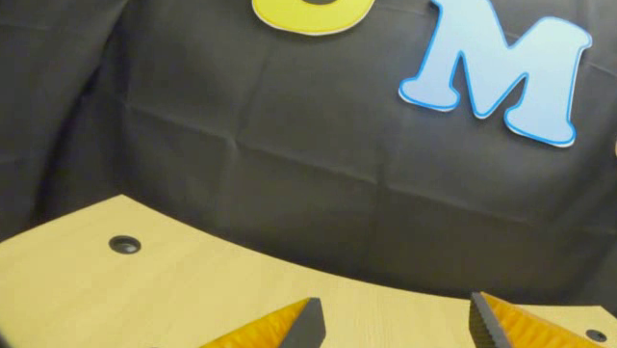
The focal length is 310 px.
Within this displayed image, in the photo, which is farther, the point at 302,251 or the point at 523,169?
the point at 302,251

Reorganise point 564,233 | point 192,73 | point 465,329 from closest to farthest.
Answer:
1. point 465,329
2. point 564,233
3. point 192,73

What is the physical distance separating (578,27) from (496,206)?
1.938ft

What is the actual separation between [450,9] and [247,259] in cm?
77.4

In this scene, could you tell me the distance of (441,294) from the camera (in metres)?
0.679

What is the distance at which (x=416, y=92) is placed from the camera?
2.076 feet

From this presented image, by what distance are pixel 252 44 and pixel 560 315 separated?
1.055 metres

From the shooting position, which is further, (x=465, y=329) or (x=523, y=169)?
(x=523, y=169)

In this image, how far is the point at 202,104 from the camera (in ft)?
2.471

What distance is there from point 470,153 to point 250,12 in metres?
0.693

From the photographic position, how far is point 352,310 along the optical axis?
0.491m

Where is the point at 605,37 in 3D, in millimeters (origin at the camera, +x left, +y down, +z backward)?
(-745, -425, -444)

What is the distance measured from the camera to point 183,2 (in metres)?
0.754

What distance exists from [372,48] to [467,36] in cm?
22.6

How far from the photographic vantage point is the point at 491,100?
579mm

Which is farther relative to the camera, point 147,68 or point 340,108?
point 147,68

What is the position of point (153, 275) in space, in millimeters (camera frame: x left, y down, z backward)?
(270, 183, -441)

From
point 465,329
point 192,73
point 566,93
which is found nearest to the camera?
point 465,329

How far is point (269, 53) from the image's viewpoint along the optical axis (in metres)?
0.710

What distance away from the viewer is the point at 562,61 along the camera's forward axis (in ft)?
1.639

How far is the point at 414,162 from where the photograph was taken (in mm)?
652

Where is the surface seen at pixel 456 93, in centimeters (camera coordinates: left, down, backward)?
(-32.1, -20.5, -60.5)

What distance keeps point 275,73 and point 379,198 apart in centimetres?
41.6
